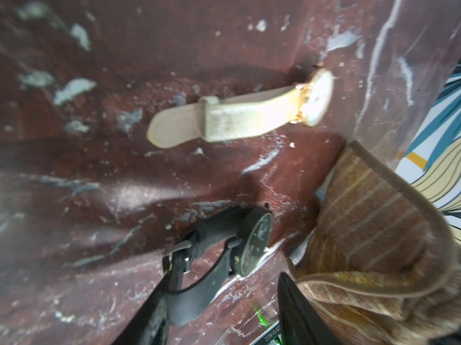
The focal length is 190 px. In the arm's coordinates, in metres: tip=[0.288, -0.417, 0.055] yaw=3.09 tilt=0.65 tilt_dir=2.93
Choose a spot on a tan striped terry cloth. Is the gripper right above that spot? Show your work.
Tan striped terry cloth: pixel (392, 284)
Where the gripper would land: (218, 271)
Error right in the picture ≈ 0.097 m
Error up in the picture ≈ -0.033 m
Picture right, in the arm's axes = (cos(yaw), sin(yaw)) = (cos(3.09), sin(3.09)) = (-0.999, 0.052)
Picture up, in the arm's axes = (-sin(yaw), cos(yaw)) = (-0.052, -0.999)
Move = error right × picture right + error up × picture up = 0.097 × (-0.999, 0.052) + (-0.033) × (-0.052, -0.999) = (-0.095, 0.038) m
New position = tip + move = (0.288, -0.417) + (-0.095, 0.038) = (0.193, -0.379) m
Distance to move = √((-0.095)² + 0.038²) = 0.102 m
Lined up (within 0.02 m)? 0.102 ≥ 0.02, so no
